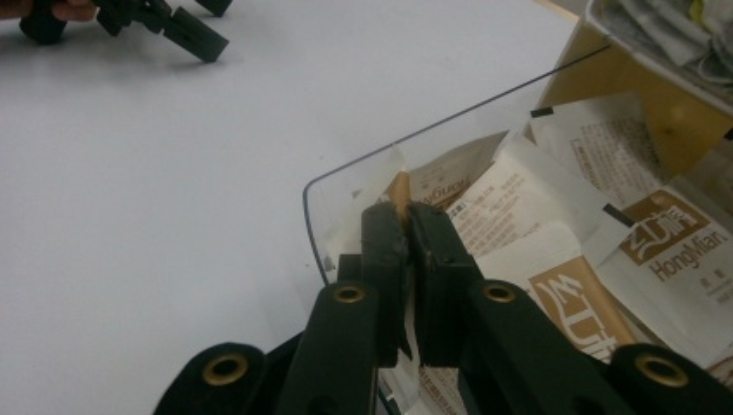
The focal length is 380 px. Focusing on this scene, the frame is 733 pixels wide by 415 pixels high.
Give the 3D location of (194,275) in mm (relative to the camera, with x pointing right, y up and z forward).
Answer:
(-80, -32, 174)

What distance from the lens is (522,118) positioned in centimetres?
15.7

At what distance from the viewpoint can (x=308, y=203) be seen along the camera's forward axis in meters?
0.131

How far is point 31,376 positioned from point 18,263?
0.058 metres

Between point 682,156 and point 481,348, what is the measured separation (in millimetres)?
148

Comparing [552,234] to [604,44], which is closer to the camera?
[552,234]

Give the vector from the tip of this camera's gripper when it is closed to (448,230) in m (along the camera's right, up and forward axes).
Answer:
(0.011, 0.001, -0.023)

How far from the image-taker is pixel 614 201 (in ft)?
0.466

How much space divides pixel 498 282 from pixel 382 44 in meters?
0.298

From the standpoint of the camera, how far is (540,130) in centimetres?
15.7

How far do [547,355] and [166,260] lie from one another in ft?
0.569

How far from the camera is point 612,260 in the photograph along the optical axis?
0.121m

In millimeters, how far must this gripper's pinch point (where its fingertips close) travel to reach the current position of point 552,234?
53

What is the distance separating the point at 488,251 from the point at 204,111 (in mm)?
209

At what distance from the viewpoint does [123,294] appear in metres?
0.166

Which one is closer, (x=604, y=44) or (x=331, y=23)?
(x=604, y=44)

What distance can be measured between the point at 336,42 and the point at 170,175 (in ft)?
0.610

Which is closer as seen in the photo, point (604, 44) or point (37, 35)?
point (604, 44)

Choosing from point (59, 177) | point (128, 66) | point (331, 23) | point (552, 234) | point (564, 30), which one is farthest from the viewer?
point (564, 30)

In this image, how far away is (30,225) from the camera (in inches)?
7.28

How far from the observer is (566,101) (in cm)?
16.3

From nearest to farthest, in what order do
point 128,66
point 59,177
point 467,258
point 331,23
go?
point 467,258, point 59,177, point 128,66, point 331,23

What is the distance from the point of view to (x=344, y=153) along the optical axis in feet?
0.772

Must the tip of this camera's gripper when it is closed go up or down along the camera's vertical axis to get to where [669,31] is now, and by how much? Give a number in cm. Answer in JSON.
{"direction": "up", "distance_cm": 5.7}

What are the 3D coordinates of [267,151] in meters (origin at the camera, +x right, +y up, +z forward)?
(-0.061, 0.034, 0.231)

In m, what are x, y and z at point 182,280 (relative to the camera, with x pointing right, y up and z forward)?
(-0.084, -0.034, 0.172)

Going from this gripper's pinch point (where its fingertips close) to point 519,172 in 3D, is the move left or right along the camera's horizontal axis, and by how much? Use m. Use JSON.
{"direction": "right", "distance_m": 0.045}
